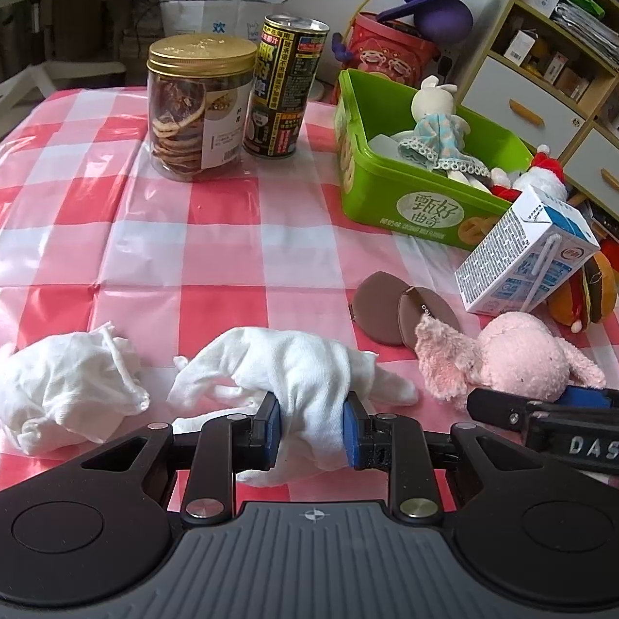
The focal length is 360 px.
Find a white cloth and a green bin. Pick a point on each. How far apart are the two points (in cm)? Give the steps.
White cloth: pixel (311, 378), depth ≈ 14.1 cm
Green bin: pixel (393, 198), depth ≈ 26.1 cm
Difference in the image plane ≈ 13.0 cm
Depth difference = 26.1 - 14.1 = 12.0 cm
Total distance = √(difference in the image plane² + depth difference²) = √(13.0² + 12.0²) = 17.7 cm
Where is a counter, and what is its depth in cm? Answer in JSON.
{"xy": [219, 233], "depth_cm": 24.7}
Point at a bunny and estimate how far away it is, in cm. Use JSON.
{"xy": [435, 121], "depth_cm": 29.4}
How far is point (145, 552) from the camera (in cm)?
4.6
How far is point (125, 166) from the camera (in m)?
0.262
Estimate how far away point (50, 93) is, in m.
0.662
